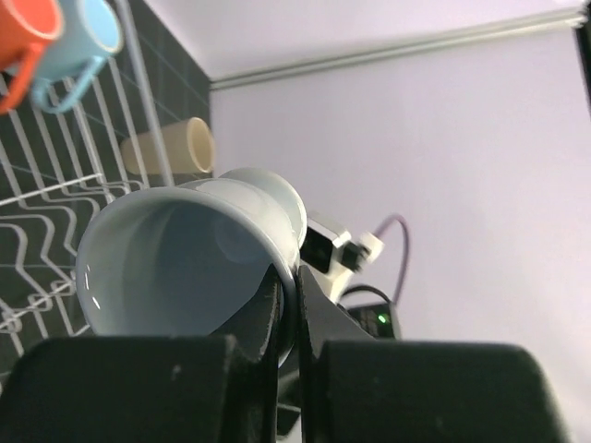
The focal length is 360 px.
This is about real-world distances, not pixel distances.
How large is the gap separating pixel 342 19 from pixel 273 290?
88.8 cm

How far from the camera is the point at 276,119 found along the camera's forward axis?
3.251 ft

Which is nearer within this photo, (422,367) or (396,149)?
(422,367)

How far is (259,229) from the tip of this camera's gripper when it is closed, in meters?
0.038

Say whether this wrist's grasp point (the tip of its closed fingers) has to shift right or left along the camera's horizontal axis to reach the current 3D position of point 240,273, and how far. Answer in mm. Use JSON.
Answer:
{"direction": "left", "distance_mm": 25}

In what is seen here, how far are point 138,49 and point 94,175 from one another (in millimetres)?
284

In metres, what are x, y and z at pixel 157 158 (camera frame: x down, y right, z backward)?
(-0.102, -0.216, -0.562)

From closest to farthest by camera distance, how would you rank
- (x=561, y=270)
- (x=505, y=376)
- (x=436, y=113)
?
(x=505, y=376), (x=561, y=270), (x=436, y=113)

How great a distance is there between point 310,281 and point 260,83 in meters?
0.990

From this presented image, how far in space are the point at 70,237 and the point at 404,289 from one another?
70.0cm

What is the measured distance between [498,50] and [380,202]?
1.560 feet

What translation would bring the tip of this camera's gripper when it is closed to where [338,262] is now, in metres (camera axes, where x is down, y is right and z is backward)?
(0.015, 0.039, -0.162)

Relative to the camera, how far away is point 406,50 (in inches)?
36.43

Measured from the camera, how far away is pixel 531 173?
839 millimetres

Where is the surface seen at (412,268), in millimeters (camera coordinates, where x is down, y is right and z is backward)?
(107, 279, -871)

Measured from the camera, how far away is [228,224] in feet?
0.604

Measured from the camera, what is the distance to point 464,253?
848 millimetres

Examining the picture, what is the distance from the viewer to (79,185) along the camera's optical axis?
0.483m

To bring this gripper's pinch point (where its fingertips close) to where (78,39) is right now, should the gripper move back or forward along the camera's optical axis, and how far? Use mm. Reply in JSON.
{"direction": "forward", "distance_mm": 200}

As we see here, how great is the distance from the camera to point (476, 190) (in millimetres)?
862

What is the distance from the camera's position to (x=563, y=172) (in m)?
0.824

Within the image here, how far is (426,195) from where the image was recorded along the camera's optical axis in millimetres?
885

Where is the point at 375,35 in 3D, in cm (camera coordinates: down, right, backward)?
(-47.2, 19.8, -90.3)

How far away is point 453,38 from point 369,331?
0.863 metres

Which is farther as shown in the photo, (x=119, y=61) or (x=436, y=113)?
(x=436, y=113)

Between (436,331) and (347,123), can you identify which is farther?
(347,123)

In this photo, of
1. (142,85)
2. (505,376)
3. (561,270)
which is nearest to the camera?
(505,376)
